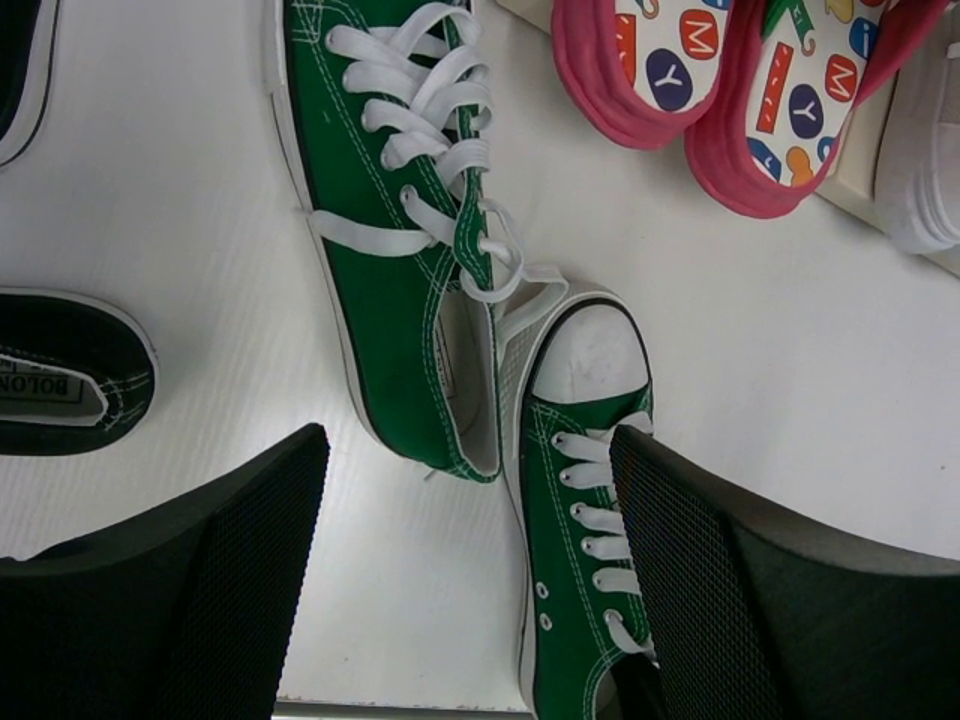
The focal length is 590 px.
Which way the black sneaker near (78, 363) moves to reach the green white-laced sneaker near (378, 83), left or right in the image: right.
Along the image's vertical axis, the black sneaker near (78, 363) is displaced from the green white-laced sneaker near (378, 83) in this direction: down.
